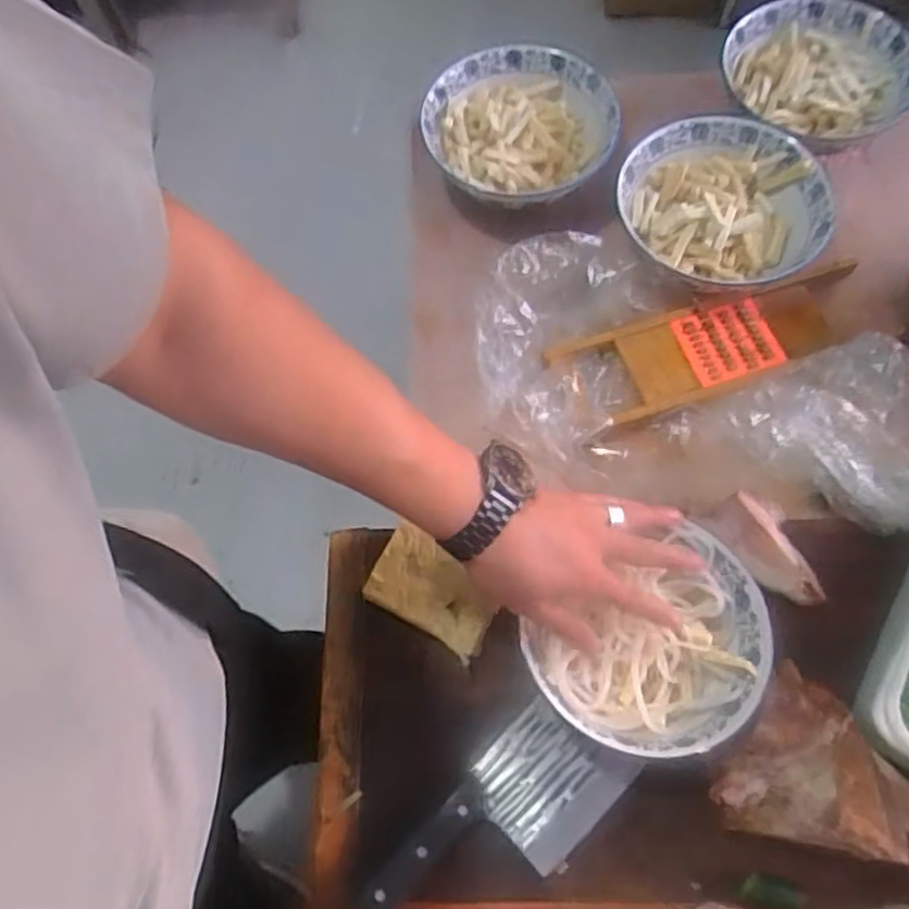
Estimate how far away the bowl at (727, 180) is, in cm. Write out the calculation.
Edges: (616, 202), (834, 202)
Physical span: about 22.7 cm
Span in the image = 834 - 616 = 218 px
Focal length: about 760 px
Depth = focal length * physical span / span in the image = 760 * 22.7 / 218 = 79.1 cm
